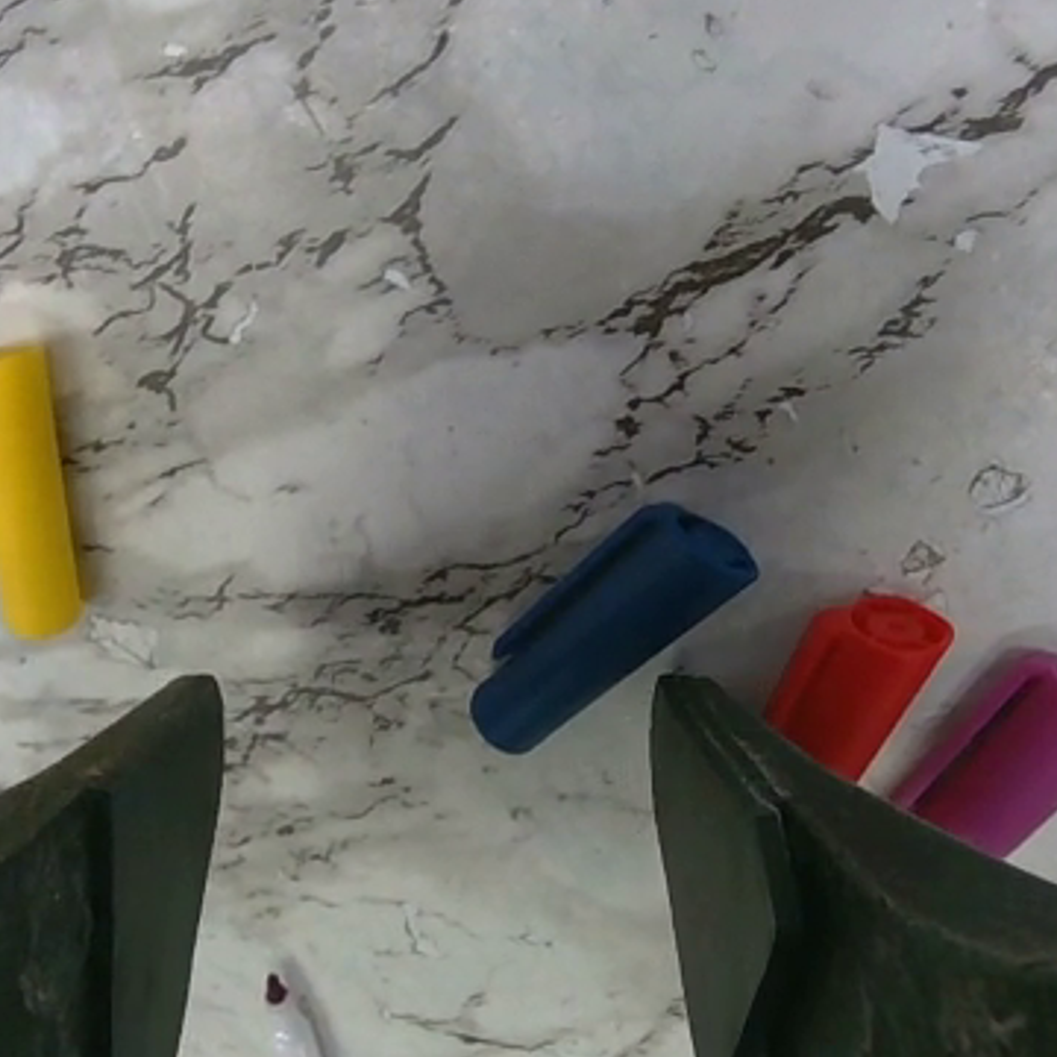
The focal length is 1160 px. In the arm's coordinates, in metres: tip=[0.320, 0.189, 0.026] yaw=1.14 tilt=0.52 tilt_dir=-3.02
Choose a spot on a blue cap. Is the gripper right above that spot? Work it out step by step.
Blue cap: at (670, 565)
Spot straight below the gripper: (460, 659)
Gap right in the picture ~ 0.029 m
Gap up in the picture ~ 0.023 m
Picture right, in the arm's axes = (cos(yaw), sin(yaw)) = (cos(1.14), sin(1.14)) = (0.418, 0.909)
Picture up, in the arm's axes = (-sin(yaw), cos(yaw)) = (-0.909, 0.418)
Move = gap right * picture right + gap up * picture up = 0.029 * (0.418, 0.909) + 0.023 * (-0.909, 0.418) = (-0.009, 0.036) m
New position = tip + move = (0.320, 0.189) + (-0.009, 0.036) = (0.311, 0.225) m
Distance to move = sqrt((-0.009)**2 + 0.036**2) = 0.037 m
Lined up (within 0.02 m)? 0.037 >= 0.02, so no
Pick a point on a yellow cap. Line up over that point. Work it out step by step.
Yellow cap: at (4, 397)
Spot straight below the gripper: (460, 659)
Gap right in the picture ~ -0.057 m
Gap up in the picture ~ 0.037 m
Picture right, in the arm's axes = (cos(yaw), sin(yaw)) = (cos(1.14), sin(1.14)) = (0.418, 0.909)
Picture up, in the arm's axes = (-sin(yaw), cos(yaw)) = (-0.909, 0.418)
Move = gap right * picture right + gap up * picture up = -0.057 * (0.418, 0.909) + 0.037 * (-0.909, 0.418) = (-0.057, -0.036) m
New position = tip + move = (0.320, 0.189) + (-0.057, -0.036) = (0.263, 0.153) m
Distance to move = sqrt((-0.057)**2 + (-0.036)**2) = 0.067 m
Lined up before the move (within 0.02 m)? 0.067 >= 0.02, so no
